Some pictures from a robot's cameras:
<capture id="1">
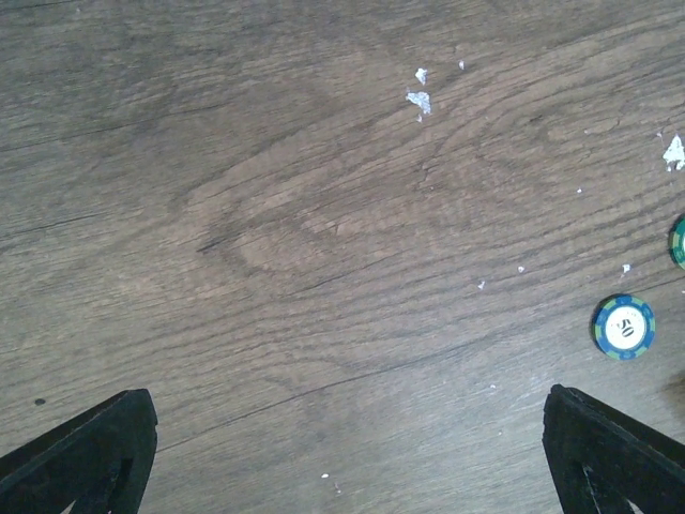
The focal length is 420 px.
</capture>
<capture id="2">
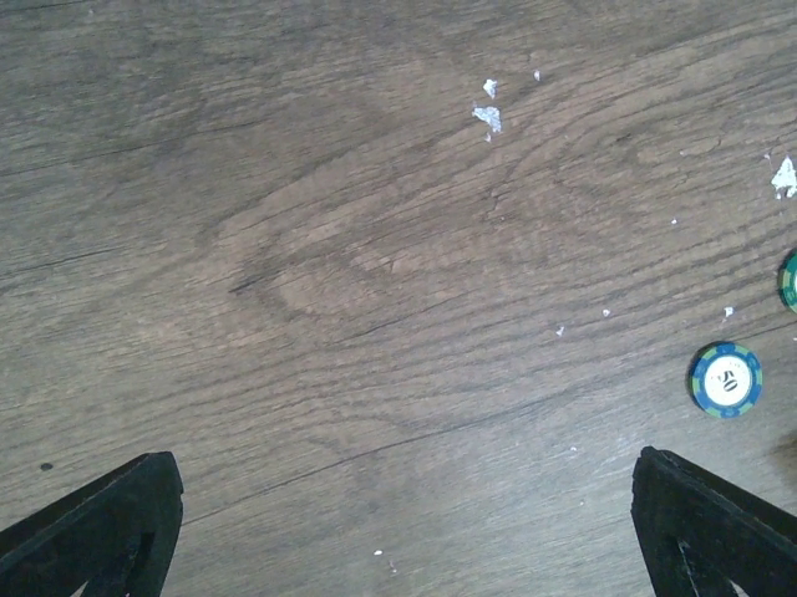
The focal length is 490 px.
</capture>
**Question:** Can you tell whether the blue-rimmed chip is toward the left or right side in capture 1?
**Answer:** right

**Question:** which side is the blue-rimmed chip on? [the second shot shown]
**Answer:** right

